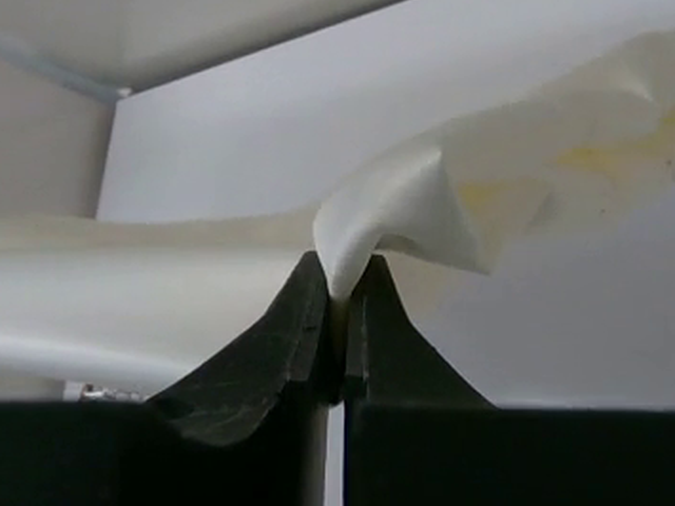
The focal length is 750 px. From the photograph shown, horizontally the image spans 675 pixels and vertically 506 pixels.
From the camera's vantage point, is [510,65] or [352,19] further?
[352,19]

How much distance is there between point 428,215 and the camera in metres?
0.146

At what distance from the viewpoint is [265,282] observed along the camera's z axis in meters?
0.176

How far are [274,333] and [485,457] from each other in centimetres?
7.0

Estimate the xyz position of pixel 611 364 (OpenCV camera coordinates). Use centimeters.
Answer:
(18.3, 7.4, 49.8)

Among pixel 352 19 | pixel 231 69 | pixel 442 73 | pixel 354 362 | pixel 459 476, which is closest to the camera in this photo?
pixel 459 476

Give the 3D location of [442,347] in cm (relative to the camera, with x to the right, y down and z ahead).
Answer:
(8.1, 7.2, 58.4)

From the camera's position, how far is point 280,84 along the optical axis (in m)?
0.787

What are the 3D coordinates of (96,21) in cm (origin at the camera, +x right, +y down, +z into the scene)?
(-26.3, -25.1, 80.1)

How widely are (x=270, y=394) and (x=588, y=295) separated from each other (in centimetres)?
47.1

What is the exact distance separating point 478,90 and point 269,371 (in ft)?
1.857

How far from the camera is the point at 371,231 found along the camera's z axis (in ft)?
0.447

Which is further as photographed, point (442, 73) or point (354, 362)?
point (442, 73)

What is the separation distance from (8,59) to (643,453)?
99.2 cm

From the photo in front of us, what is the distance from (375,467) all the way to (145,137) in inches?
36.88

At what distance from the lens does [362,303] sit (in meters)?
0.115

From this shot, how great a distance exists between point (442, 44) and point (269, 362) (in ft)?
1.996

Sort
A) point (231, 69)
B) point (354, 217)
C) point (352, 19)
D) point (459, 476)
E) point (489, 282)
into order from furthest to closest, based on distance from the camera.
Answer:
point (231, 69) > point (352, 19) > point (489, 282) > point (354, 217) > point (459, 476)

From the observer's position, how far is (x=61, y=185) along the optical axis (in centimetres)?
95.1

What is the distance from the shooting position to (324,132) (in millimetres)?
727

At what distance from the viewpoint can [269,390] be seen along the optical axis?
8.3 centimetres

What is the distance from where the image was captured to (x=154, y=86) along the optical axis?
971 mm
